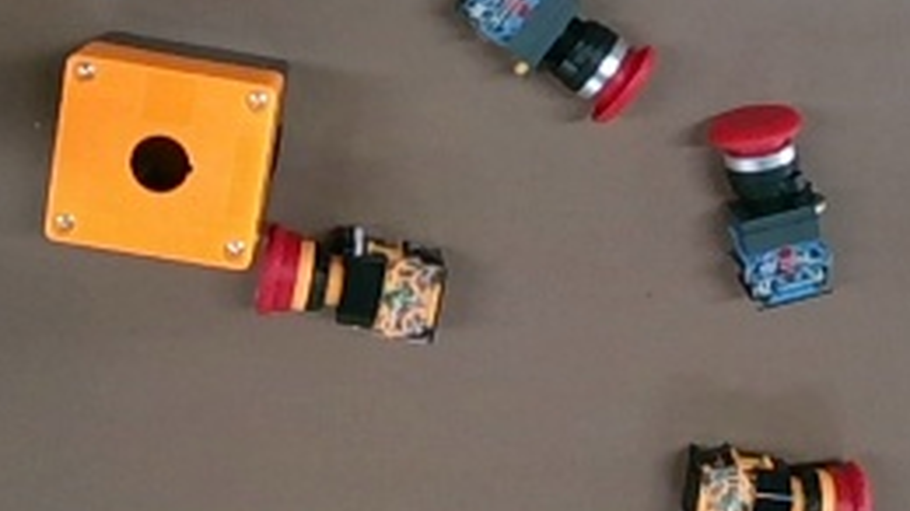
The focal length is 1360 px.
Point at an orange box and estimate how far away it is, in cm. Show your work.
Pixel: (166, 134)
Edge pixels: (57, 136), (271, 170)
Size in the image = √((271 - 57)² + (170 - 136)²) = 217 px
Actual size ≈ 7.9 cm
Distance = focal length × actual size / size in the image = 1360 × 7.9 / 217 = 49.5 cm
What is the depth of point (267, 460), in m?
0.585
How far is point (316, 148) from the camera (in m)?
0.563
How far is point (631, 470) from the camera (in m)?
0.592
